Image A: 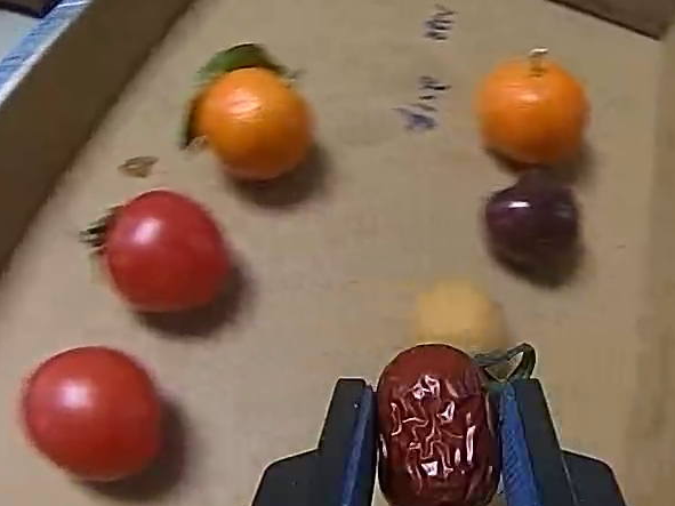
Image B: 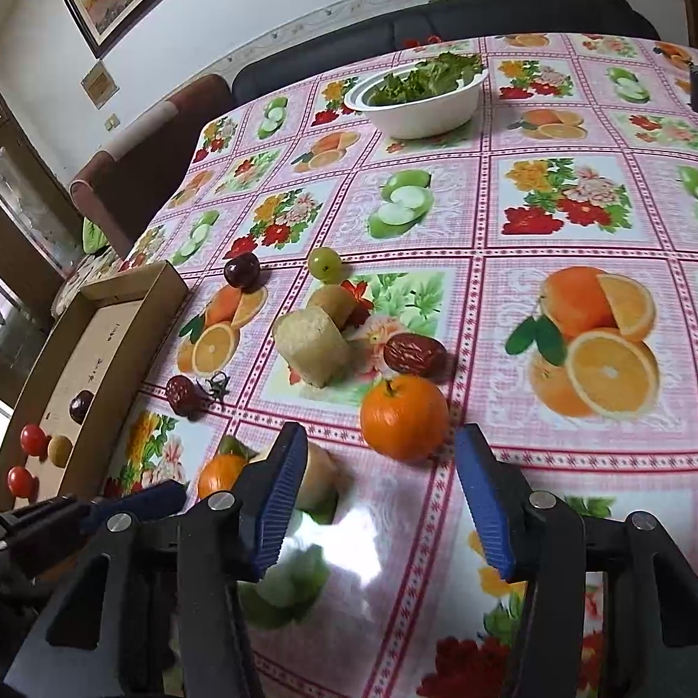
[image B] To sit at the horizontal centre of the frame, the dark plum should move right.
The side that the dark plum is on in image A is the right.
